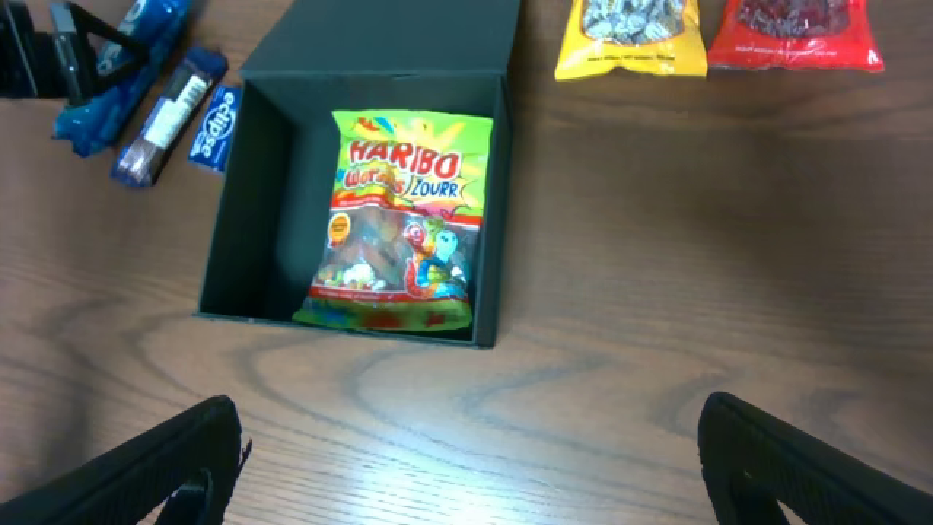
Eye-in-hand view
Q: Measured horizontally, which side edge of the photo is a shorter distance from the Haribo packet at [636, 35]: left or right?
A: right
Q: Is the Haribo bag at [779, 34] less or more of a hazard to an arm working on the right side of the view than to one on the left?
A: more
